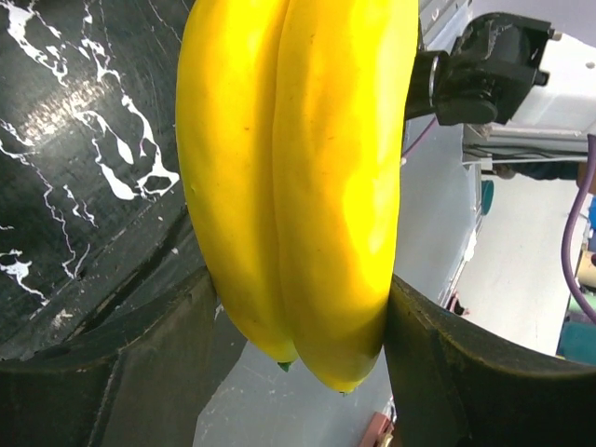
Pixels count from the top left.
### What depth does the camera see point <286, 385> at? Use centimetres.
About 40 centimetres from the camera.

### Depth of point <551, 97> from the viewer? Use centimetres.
Around 32 centimetres.

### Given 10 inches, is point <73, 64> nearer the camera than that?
Yes.

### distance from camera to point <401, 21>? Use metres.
Roughly 0.10 metres.

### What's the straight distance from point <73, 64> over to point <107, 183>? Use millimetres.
That's roughly 60 millimetres.

